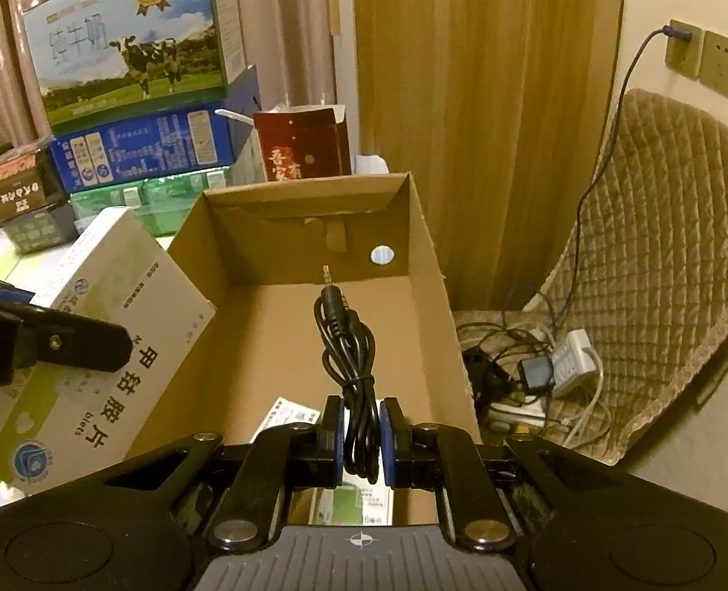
Operator: What is the depth value of the power strip at (574, 361)?
Robot: 59.1 centimetres
Operator: What's the camera depth reading for the surface at (570, 99)?
Robot: 63.8 centimetres
Operator: Who's farther from the camera here, the surface at (187, 321) or the green-and-white carton at (356, 499)?
Robot: the green-and-white carton at (356, 499)
Operator: Estimate depth: the quilted chair at (694, 264).
Robot: 44.4 centimetres
Operator: Along the viewing direction, how far away is the surface at (637, 172)?
Robot: 54.5 centimetres
Operator: Determine whether the surface at (577, 370) is positioned at a distance of less than 29 centimetres from the camera.
Robot: nope
